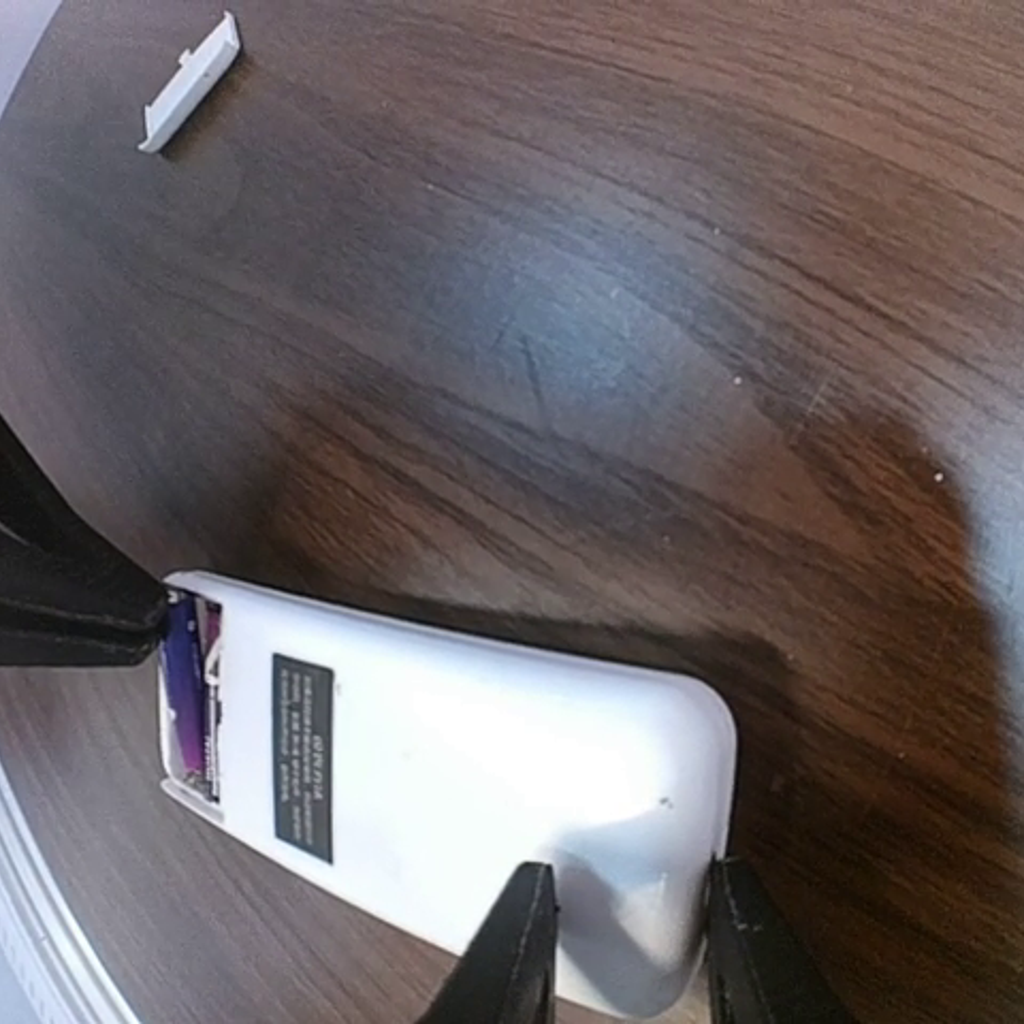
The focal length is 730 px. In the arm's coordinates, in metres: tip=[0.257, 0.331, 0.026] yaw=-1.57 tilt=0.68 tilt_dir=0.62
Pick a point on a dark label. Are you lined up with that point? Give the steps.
Dark label: pixel (304, 688)
Going straight down, the gripper lands at: (632, 895)
Offset right in the image ≈ -0.057 m
Offset up in the image ≈ 0.028 m
Image right, in the arm's axes = (cos(yaw), sin(yaw)) = (cos(-1.57), sin(-1.57)) = (0.001, -1.000)
Image up, in the arm's axes = (-sin(yaw), cos(yaw)) = (1.000, 0.001)
Move = offset right × image right + offset up × image up = -0.057 × (0.001, -1.000) + 0.028 × (1.000, 0.001) = (0.028, 0.057) m
Goal = tip + move = (0.257, 0.331) + (0.028, 0.057) = (0.285, 0.388) m
Length of the move = √(0.028² + 0.057²) = 0.064 m
Lined up (within 0.02 m)? 0.064 ≥ 0.02, so no
